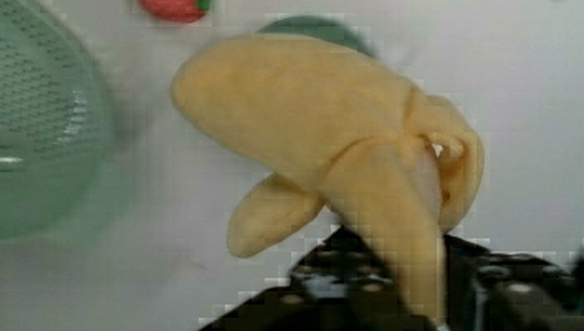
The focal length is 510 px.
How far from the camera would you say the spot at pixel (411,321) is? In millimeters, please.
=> approx. 91 mm
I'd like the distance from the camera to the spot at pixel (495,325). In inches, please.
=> approx. 4.9 in
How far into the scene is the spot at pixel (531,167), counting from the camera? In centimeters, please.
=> approx. 41.8 cm
